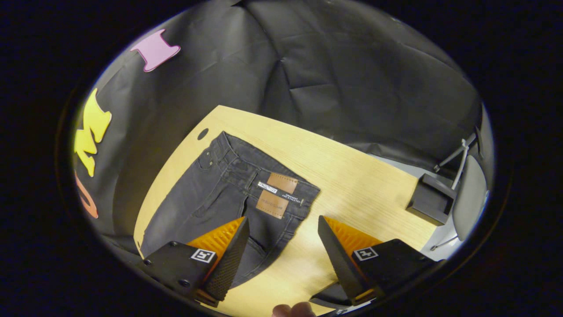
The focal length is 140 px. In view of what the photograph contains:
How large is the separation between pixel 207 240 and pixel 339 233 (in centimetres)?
10.7

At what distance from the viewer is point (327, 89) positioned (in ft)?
1.73

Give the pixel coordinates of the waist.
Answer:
(264, 176)

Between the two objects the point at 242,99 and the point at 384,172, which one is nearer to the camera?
the point at 384,172

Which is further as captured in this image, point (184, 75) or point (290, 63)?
point (290, 63)

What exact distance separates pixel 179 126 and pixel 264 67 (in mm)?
367

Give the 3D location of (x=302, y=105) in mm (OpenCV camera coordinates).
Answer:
(95, -301, 618)

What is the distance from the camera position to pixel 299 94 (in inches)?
22.33

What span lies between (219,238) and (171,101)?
0.41 m

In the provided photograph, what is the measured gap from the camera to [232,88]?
0.38 meters

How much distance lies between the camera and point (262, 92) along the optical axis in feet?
1.52

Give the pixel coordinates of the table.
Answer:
(360, 185)

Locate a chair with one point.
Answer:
(468,193)

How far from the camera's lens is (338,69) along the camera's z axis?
1.354 ft

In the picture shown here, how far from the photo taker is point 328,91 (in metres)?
0.54

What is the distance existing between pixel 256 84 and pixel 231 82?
0.10m

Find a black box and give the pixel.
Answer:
[429,200]

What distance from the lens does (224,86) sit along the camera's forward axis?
0.36 meters

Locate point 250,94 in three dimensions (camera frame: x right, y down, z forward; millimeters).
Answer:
(-112, -268, 439)

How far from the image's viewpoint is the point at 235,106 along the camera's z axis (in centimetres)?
42.9

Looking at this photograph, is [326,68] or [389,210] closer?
[389,210]
